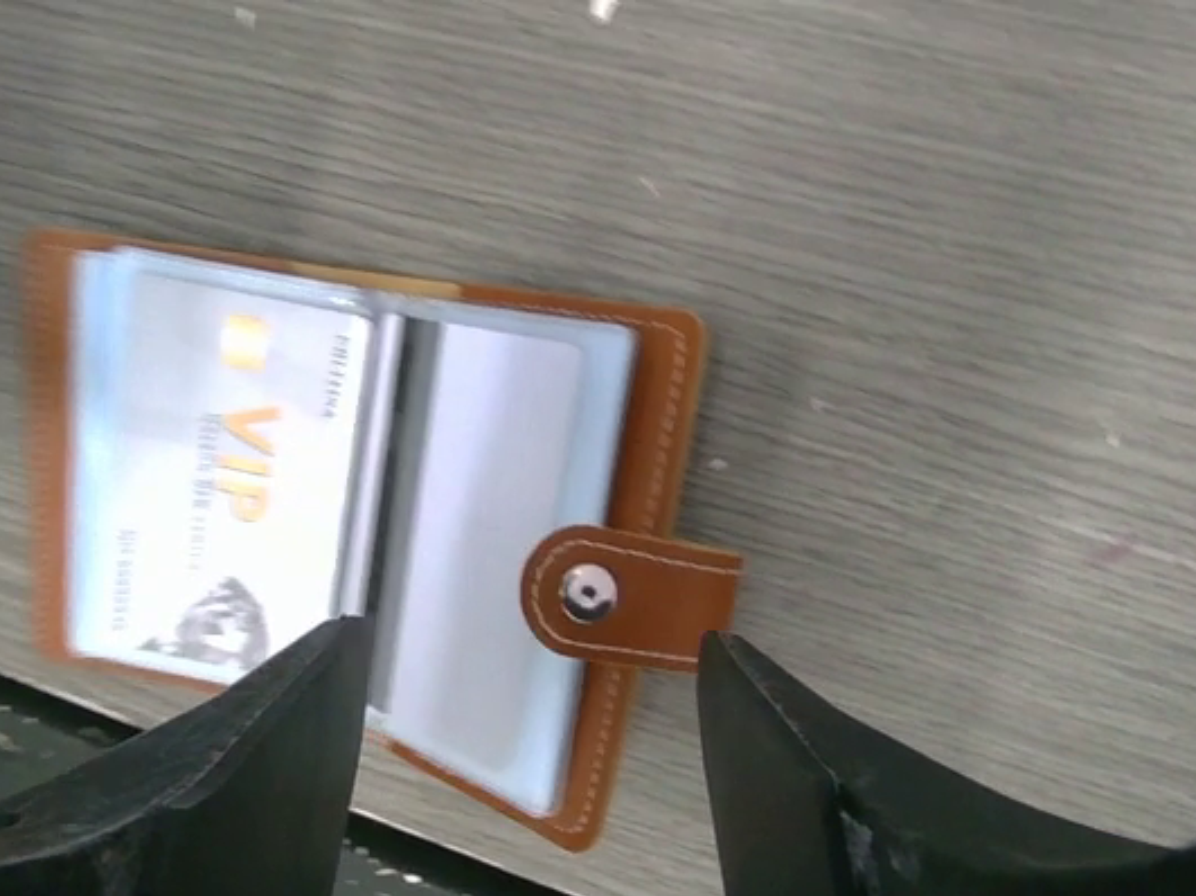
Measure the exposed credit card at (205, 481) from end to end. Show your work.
Actual span: about 9.5 cm
Endpoints: (182, 673), (232, 269)
Span in the image = sqrt((232 - 182)^2 + (673 - 269)^2) = 407 px
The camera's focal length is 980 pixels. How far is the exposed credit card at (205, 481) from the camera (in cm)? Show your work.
Distance from the camera = focal length * actual span / span in the image = 980 * 9.5 / 407 = 22.9 cm
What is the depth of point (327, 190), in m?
0.216
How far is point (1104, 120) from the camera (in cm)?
18.1
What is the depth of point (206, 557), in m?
0.226
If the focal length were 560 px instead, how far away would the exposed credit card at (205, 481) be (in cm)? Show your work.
Distance from the camera = focal length * actual span / span in the image = 560 * 9.5 / 407 = 13.1 cm
